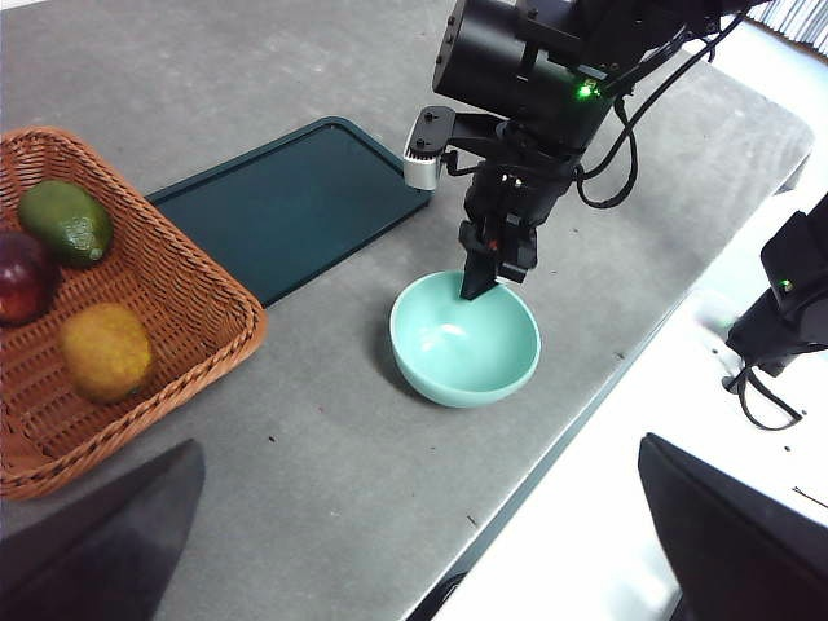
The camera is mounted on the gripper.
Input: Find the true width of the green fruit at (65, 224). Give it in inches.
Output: 2.0 inches
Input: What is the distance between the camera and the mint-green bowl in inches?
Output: 20.0 inches
